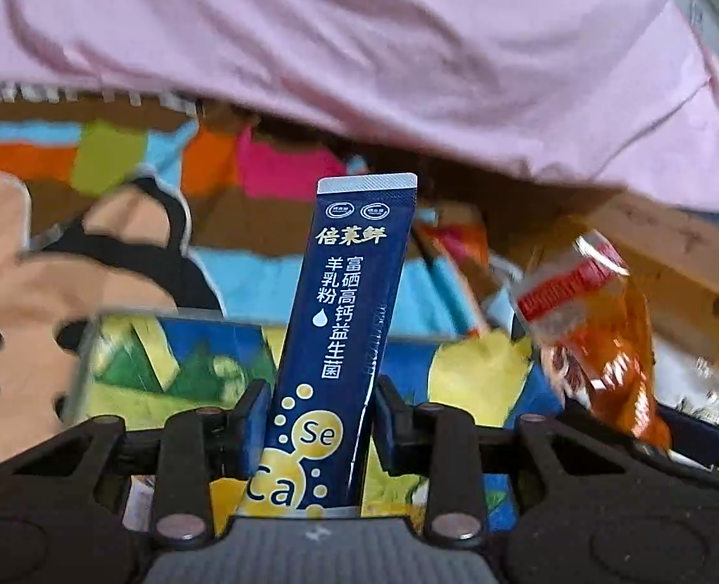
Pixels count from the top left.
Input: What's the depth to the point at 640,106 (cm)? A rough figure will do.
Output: 57 cm.
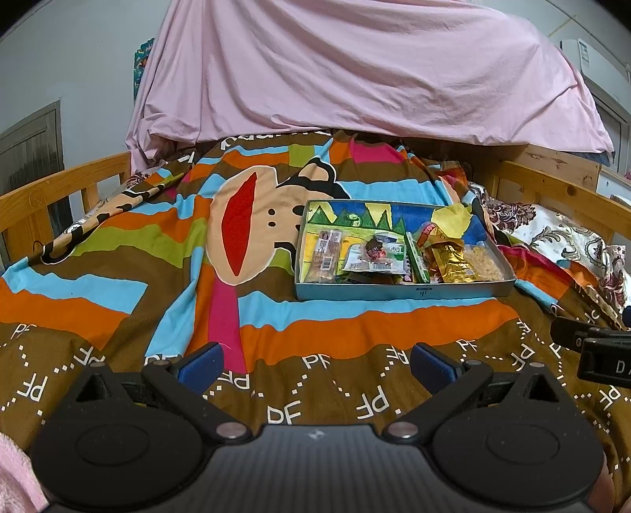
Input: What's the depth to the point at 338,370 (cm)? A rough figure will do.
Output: 29 cm.
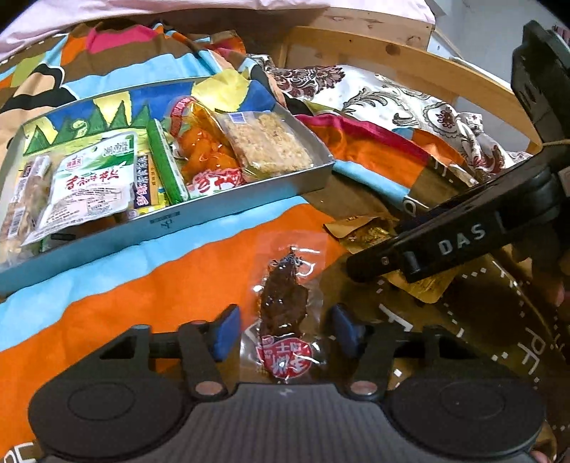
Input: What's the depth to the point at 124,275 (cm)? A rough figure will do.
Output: 16 cm.
